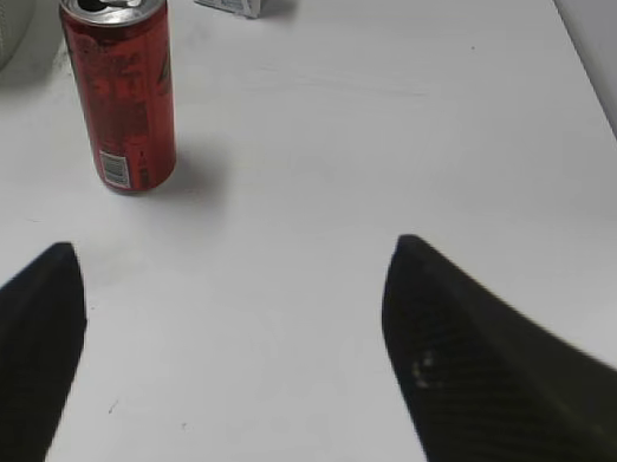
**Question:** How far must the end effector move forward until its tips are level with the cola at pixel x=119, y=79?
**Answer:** 198 mm from the fingertips.

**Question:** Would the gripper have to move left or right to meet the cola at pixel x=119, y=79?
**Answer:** Confirmed: left.

